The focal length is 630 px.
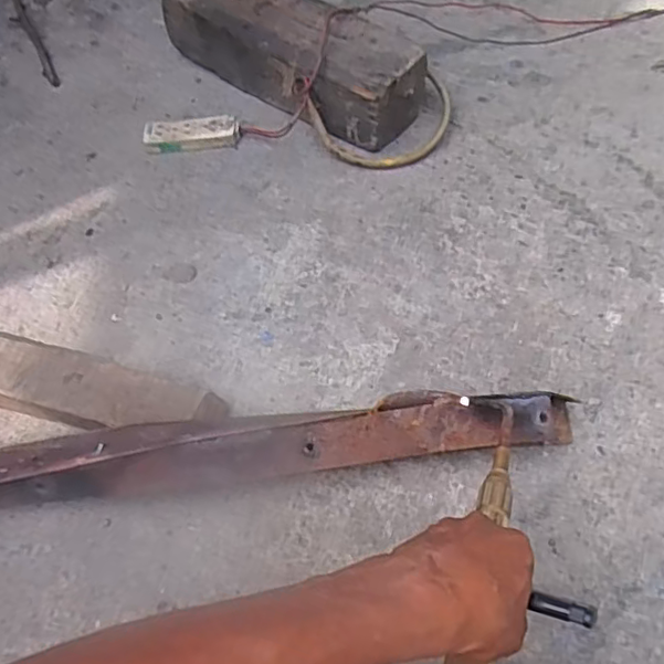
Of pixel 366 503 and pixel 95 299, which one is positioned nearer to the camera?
pixel 366 503

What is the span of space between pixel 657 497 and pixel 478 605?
15.54 inches

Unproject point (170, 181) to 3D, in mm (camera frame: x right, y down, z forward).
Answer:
(-233, -217, 919)

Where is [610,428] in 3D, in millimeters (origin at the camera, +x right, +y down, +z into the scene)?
(295, 102, 662)

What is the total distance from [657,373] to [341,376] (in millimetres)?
352

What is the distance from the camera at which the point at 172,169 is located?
931 millimetres

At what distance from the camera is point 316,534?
2.033ft

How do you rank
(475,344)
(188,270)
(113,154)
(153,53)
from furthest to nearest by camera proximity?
(153,53), (113,154), (188,270), (475,344)

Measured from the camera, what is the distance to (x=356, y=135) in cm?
91.0

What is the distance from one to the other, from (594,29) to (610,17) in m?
0.056

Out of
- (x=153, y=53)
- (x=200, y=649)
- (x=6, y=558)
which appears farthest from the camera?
(x=153, y=53)

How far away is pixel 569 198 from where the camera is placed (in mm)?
849

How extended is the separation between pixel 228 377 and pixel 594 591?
0.430 m

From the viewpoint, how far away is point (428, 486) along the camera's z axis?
0.640 meters

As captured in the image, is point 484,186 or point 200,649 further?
point 484,186

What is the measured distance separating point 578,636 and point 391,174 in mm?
615

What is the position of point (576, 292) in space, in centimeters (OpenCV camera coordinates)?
(29.8, -4.9, 76.3)

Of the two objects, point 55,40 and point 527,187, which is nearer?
point 527,187

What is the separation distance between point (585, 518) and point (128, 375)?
1.608 ft

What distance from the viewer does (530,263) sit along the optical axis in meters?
0.792

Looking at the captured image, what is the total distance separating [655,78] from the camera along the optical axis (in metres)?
0.978

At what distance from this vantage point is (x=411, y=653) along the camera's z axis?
28.6 centimetres

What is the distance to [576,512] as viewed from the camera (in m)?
0.616
